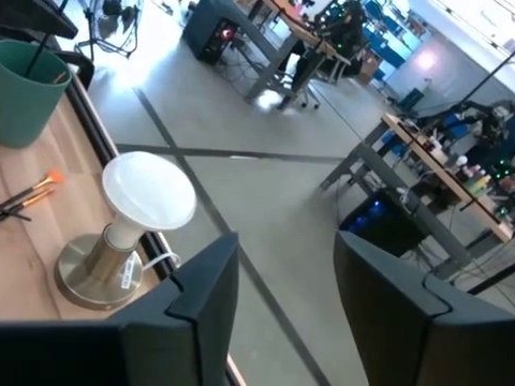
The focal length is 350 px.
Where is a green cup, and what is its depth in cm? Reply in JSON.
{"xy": [23, 100], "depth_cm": 42.0}
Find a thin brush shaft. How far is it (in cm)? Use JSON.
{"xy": [28, 191], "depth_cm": 44.3}
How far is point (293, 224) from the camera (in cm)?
245.0
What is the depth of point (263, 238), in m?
2.14
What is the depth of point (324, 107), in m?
4.96
